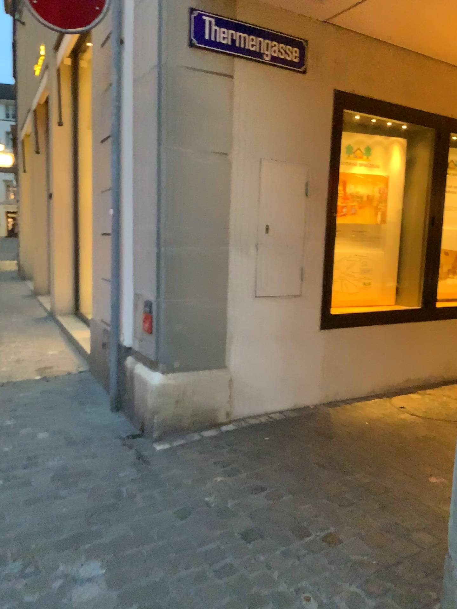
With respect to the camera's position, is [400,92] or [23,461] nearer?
[23,461]

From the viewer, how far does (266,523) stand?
7.07 ft

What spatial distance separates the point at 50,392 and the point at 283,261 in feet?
6.84

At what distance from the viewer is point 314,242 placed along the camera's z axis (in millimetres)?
3541

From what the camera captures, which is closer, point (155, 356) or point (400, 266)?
point (155, 356)

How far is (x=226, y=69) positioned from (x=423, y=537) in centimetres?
268

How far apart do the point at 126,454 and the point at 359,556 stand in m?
1.41

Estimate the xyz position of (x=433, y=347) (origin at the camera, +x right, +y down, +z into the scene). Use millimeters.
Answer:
(1800, 434, 4426)

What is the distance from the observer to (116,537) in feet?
6.78

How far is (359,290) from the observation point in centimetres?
432

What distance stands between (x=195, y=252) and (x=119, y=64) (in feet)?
4.48

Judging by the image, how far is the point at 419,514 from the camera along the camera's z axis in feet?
7.31

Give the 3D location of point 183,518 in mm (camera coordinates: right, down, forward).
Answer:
(-193, 963, 2205)

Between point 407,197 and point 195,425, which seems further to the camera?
point 407,197

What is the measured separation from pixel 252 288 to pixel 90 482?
154 centimetres

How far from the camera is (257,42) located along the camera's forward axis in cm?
312

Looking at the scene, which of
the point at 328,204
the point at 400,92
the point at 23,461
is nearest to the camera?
the point at 23,461

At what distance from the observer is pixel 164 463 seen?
272cm

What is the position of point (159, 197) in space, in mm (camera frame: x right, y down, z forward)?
(-395, -583, 2936)

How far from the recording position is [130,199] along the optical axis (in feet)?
10.8

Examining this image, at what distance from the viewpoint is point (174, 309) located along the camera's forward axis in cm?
306

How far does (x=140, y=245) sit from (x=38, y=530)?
5.71 feet

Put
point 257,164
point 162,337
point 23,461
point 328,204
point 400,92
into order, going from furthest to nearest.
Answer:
point 400,92
point 328,204
point 257,164
point 162,337
point 23,461
